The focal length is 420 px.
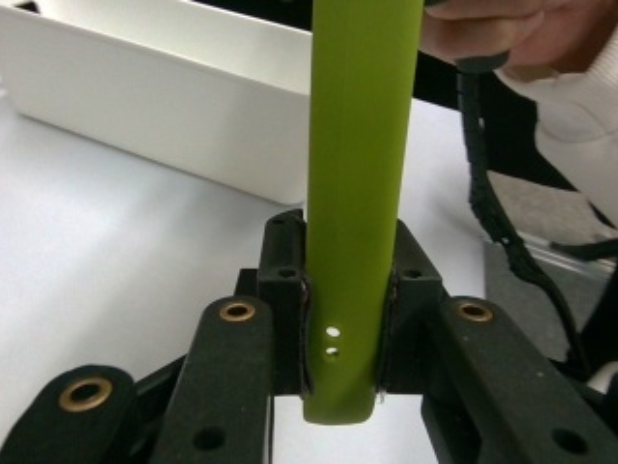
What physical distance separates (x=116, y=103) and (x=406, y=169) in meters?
0.243

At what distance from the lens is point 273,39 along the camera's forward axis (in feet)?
1.060

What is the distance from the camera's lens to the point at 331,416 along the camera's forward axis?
94 millimetres

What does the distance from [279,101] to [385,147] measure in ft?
0.619

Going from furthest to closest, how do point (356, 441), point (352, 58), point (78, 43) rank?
point (78, 43) > point (356, 441) > point (352, 58)

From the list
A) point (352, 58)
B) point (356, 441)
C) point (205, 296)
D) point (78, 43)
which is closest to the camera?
point (352, 58)

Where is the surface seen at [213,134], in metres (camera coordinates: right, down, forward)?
(-0.066, -0.067, 0.284)

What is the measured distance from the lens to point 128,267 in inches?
9.91

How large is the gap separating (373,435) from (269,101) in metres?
0.193

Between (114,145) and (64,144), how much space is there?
0.136 feet

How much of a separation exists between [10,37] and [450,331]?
0.347 m

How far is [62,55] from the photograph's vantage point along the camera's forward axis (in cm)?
27.8

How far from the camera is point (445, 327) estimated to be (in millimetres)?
73

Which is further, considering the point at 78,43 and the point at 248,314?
the point at 78,43

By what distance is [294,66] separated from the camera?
331 millimetres

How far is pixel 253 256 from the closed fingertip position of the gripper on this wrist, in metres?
0.168

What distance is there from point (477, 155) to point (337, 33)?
0.190m

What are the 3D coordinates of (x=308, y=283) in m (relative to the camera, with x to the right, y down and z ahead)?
(0.000, 0.010, 0.084)

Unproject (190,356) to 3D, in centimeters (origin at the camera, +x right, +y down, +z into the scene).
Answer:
(-1.8, 1.9, 6.2)

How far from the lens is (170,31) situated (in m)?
0.341

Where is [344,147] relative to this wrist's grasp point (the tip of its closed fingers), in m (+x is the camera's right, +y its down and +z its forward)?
(0.001, -0.022, -0.040)

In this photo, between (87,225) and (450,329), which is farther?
(87,225)

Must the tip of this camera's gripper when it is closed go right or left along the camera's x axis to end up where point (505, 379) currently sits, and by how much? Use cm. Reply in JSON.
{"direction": "right", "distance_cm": 2.2}

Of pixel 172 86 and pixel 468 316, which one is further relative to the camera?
pixel 172 86

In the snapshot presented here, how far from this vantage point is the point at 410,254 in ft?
0.294

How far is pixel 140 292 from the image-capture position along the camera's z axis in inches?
9.48

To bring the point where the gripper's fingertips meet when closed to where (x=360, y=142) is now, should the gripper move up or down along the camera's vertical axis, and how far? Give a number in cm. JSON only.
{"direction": "up", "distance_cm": 2.3}
